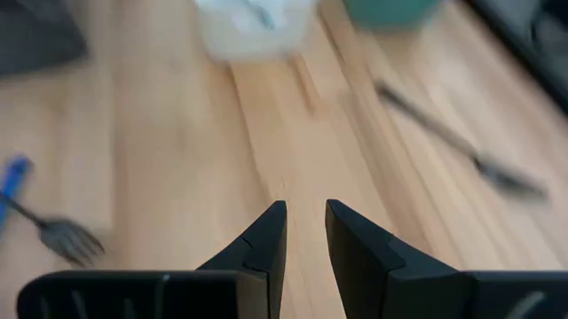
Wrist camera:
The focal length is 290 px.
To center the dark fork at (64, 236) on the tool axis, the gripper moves 194 mm to the left and 88 mm down.
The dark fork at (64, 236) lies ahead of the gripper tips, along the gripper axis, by 106 mm.
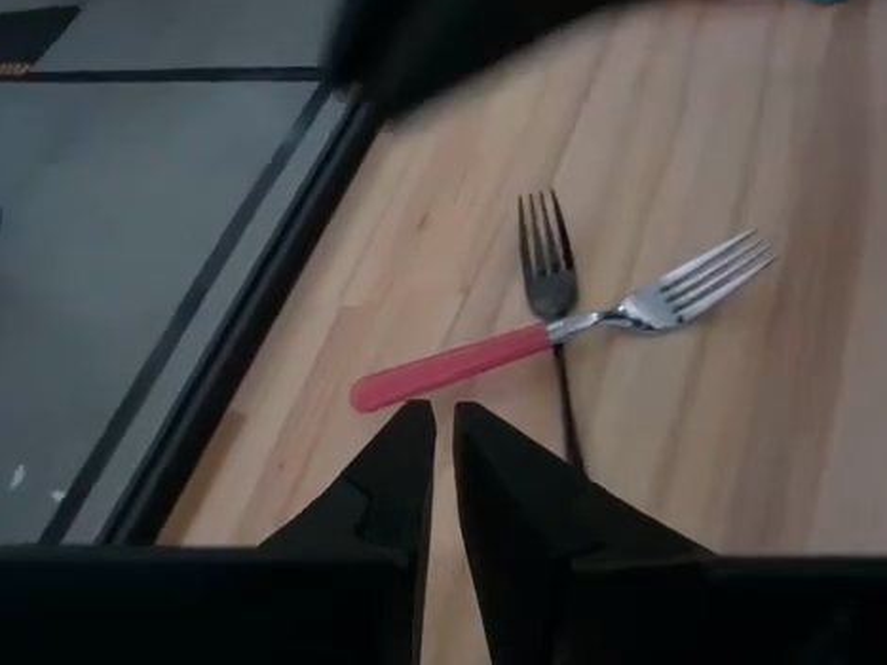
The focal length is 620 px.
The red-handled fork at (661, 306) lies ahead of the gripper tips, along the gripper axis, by 171 mm.
